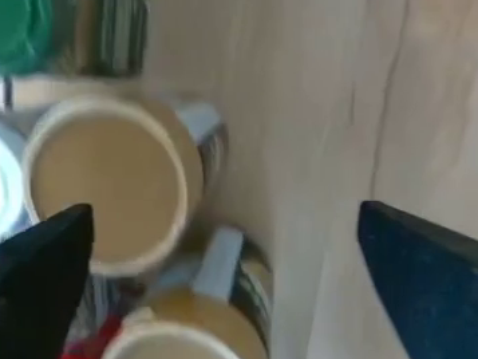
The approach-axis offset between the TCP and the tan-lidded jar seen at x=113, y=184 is 26 mm.
